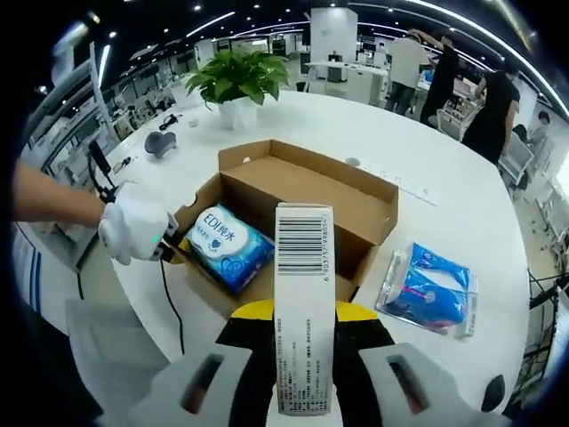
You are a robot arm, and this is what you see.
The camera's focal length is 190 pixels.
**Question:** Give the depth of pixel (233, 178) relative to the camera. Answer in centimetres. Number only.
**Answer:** 29.8

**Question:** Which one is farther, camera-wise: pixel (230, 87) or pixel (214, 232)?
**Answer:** pixel (230, 87)

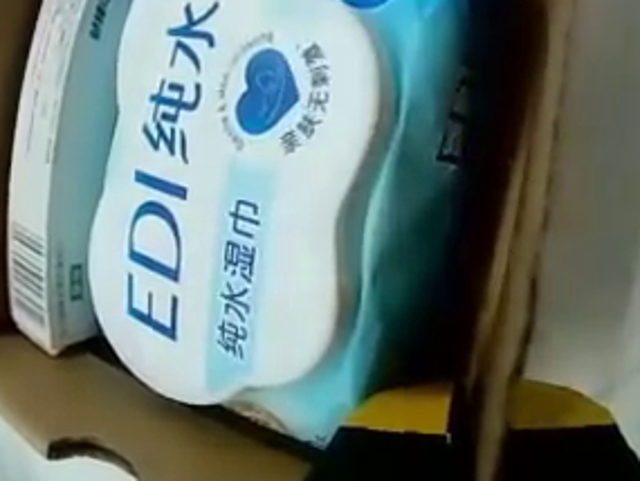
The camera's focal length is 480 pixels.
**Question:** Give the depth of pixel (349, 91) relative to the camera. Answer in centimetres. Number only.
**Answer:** 7.9

